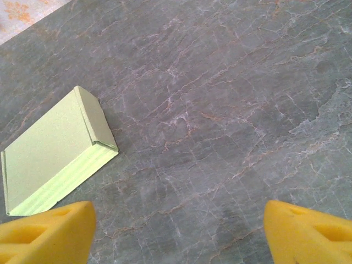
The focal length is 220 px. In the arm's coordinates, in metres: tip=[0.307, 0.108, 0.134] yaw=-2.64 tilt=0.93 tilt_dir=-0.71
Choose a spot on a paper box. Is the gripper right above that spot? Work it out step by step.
Paper box: at (55, 154)
Spot straight below the gripper: (236, 215)
Gap right in the picture ~ -0.198 m
Gap up in the picture ~ 0.070 m
Picture right, in the arm's axes = (cos(yaw), sin(yaw)) = (cos(-2.64), sin(-2.64)) = (-0.877, -0.481)
Picture up, in the arm's axes = (-sin(yaw), cos(yaw)) = (0.481, -0.877)
Move = gap right * picture right + gap up * picture up = -0.198 * (-0.877, -0.481) + 0.070 * (0.481, -0.877) = (0.207, 0.034) m
Goal = tip + move = (0.307, 0.108) + (0.207, 0.034) = (0.514, 0.142) m
Length of the move = sqrt(0.207**2 + 0.034**2) = 0.210 m
Lined up (within 0.02 m)? 0.210 >= 0.02, so no
